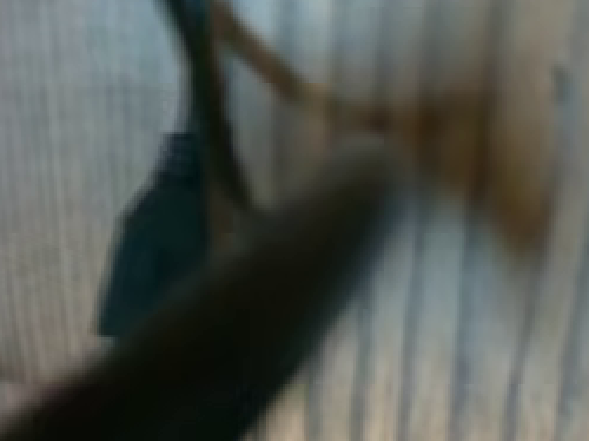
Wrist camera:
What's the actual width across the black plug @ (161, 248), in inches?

0.7in wide.

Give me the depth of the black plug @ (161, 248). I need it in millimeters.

The depth is 144mm.

